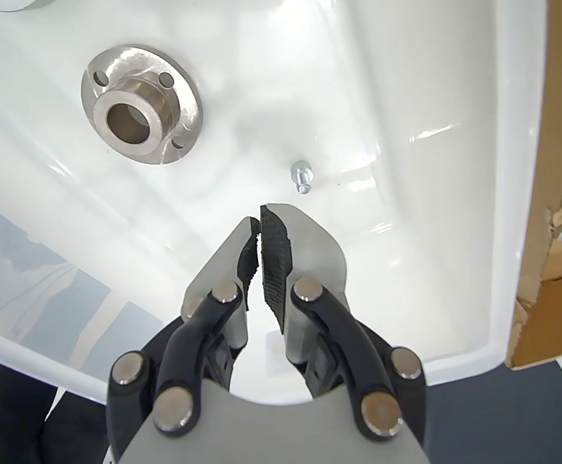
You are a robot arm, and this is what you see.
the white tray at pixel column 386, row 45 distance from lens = 0.121 m
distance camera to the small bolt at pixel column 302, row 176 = 0.159 m
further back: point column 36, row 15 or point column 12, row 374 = Point column 12, row 374
